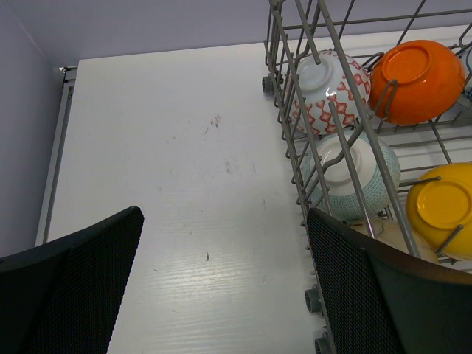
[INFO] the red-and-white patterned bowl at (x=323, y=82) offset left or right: Right by 10.9 cm
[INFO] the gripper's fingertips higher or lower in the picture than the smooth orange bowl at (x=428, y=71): Lower
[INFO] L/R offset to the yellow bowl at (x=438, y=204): Right by 21.7 cm
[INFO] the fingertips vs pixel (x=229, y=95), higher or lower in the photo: Lower
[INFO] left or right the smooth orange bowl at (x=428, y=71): Right
